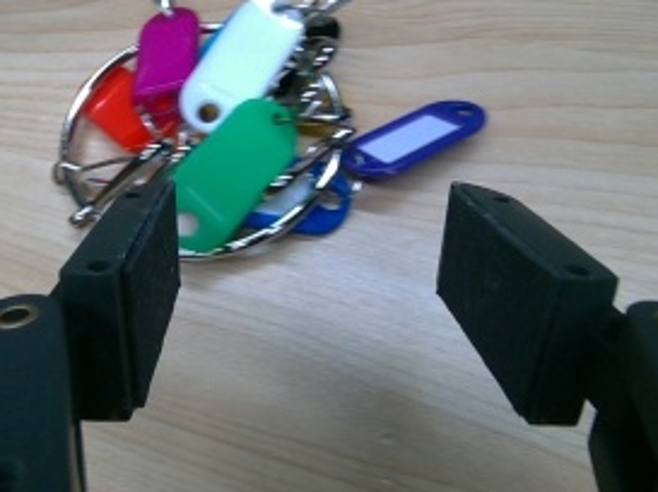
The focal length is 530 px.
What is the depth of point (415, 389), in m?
0.13
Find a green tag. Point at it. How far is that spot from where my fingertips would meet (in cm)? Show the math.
Where the fingertips would meet: at (308, 232), depth ≈ 11.2 cm
Green tag: at (227, 172), depth ≈ 13.8 cm
Forward = object depth - fingertip depth = 13.8 - 11.2 = 2.6 cm
Right of the fingertips ≈ -1.9 cm
Down from the fingertips ≈ -1.4 cm
Total distance = √(forward² + right² + down²) = √(2.6² + (-1.9)² + (-1.4)²) = 3.5 cm
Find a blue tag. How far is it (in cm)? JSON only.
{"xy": [386, 150], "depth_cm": 14.9}
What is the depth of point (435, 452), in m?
0.12
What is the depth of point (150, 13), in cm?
20.2
